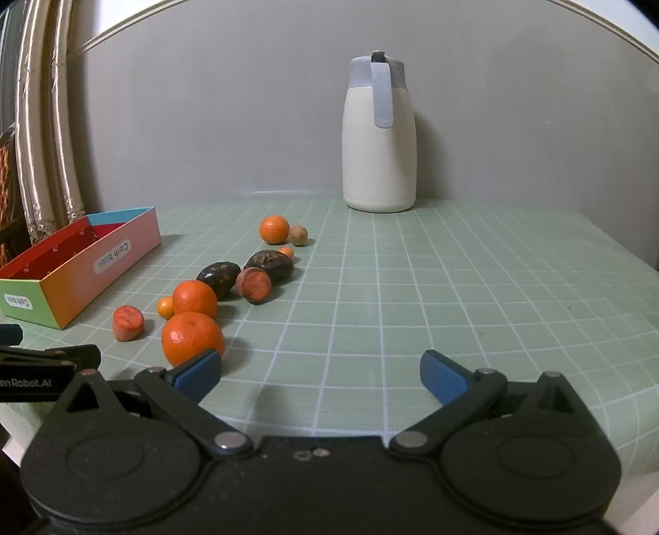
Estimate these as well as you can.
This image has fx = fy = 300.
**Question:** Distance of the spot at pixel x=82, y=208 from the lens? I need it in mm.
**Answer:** ~692 millimeters.

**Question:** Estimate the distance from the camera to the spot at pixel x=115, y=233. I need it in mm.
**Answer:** ~325 millimeters.

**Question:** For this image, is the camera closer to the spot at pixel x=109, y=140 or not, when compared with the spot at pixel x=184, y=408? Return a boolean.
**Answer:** False

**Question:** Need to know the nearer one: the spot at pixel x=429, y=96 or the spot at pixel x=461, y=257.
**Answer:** The spot at pixel x=461, y=257.

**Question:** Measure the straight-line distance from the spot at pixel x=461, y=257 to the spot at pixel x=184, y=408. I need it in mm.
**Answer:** ~352 millimeters.

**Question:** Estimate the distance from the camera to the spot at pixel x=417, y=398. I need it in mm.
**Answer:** ~170 millimeters.

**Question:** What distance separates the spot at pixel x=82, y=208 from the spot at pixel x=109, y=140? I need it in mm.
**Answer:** ~221 millimeters.

